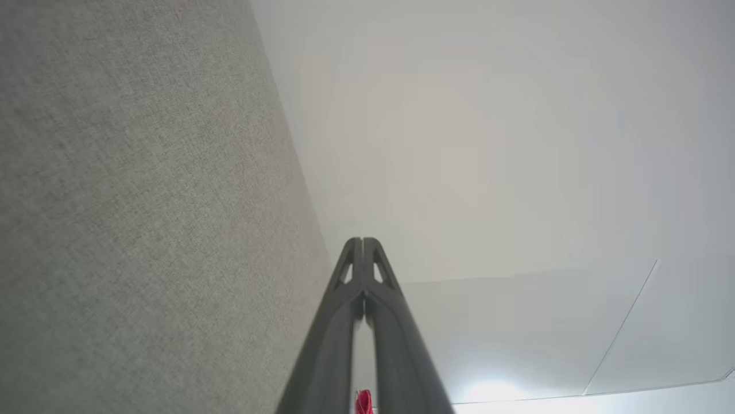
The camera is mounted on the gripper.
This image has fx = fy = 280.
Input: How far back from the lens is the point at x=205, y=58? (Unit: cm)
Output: It's 21.7 centimeters away.
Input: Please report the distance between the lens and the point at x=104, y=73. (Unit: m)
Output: That's 0.138 meters.
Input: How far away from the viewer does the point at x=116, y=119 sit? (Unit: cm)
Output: Somewhere near 14.2 centimeters.
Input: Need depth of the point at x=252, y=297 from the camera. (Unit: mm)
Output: 234 millimeters.
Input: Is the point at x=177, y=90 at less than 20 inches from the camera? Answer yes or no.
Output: Yes
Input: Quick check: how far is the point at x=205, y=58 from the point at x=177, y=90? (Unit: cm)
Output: It's about 5.0 centimeters.
